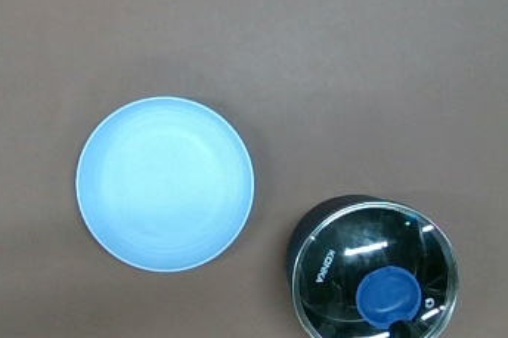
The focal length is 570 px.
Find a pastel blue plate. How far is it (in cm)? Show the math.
Pixel: (167, 183)
Edges: (76, 184), (254, 184)
Size in pixels = 254 - 76 = 178 px
Real size ≈ 20.1 cm
Depth = focal length · real size / size in pixels = 570 · 20.1 / 178 = 64.4 cm
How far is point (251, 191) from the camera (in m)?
0.646
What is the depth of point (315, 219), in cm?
62.2
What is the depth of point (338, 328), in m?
0.585
